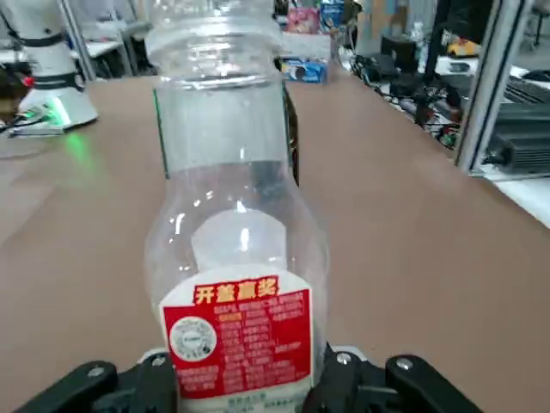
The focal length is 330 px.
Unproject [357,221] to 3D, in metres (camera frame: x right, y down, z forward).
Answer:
(0.133, 0.022, 0.546)

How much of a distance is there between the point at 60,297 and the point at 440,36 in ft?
4.46

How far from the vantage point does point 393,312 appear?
1.292 feet

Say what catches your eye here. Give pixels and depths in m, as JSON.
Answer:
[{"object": "drink", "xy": [231, 216], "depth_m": 0.104}]

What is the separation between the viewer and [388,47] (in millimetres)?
1424

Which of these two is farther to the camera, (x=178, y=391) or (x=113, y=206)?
(x=113, y=206)

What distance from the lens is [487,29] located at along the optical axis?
0.55 m

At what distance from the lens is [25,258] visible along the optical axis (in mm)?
506

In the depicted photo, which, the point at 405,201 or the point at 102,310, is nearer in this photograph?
the point at 102,310

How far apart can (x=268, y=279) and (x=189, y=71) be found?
2.62 inches

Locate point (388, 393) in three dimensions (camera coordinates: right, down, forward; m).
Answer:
(0.030, 0.050, 0.089)

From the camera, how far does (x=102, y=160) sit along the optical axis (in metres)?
0.80

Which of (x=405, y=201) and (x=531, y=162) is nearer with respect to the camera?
(x=405, y=201)

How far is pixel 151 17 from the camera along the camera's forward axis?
0.10 meters

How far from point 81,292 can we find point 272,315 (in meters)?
0.44

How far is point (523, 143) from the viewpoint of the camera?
2.115 feet

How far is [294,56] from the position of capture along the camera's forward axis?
1.34 m

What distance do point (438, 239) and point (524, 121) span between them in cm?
43.5
